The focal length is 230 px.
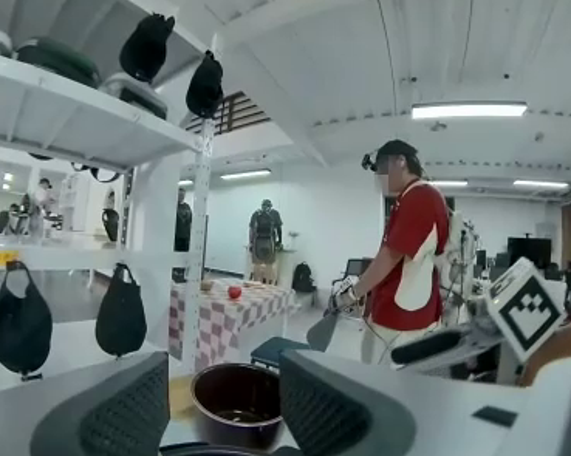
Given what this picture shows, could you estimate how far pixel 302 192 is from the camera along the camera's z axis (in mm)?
4602

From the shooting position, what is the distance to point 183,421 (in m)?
0.410

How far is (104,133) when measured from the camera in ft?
1.992

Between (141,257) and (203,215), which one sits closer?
(141,257)

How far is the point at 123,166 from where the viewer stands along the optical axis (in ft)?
3.271

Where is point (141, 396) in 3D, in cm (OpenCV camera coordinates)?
(-4.7, 6.1, 6.0)

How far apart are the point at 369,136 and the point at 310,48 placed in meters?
1.818

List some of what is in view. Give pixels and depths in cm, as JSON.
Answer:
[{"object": "inner pot", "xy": [237, 402], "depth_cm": 48.9}]

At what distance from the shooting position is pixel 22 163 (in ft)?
9.449

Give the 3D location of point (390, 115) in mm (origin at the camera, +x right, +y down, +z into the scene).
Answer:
(1465, -1496, 3037)

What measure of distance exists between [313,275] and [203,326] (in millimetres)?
3378

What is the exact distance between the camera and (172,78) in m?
0.931

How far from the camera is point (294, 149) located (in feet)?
13.228

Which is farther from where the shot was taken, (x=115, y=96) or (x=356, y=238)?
(x=356, y=238)

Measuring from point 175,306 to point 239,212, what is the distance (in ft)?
12.371

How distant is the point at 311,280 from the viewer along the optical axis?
4345 millimetres

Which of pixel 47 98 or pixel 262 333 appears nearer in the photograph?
pixel 47 98

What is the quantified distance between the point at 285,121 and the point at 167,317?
2.657 meters
